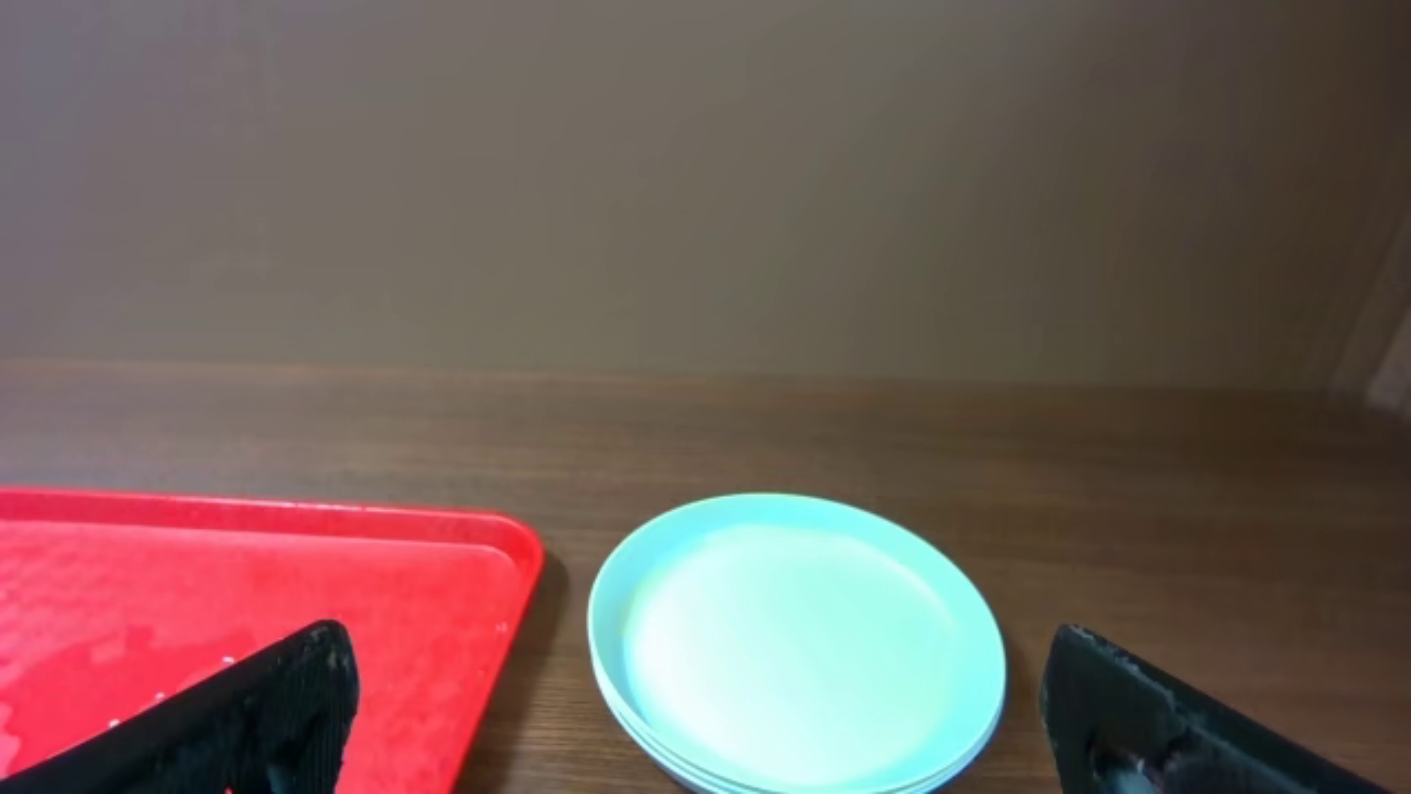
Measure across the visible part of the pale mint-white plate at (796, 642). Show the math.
Actual size ≈ 17.7 cm
Edges: (589, 640), (1001, 646)
Apparent size = √((1001 - 589)² + (646 - 640)²) = 412 px
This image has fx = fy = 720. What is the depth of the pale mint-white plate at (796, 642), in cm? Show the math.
Distance = focal length × actual size / apparent size = 720 × 17.7 / 412 = 30.9 cm
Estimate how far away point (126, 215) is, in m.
0.597
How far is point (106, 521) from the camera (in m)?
0.417
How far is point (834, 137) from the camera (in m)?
0.534
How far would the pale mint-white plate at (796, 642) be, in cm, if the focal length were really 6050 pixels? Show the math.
Distance = focal length × actual size / apparent size = 6050 × 17.7 / 412 = 259.9 cm
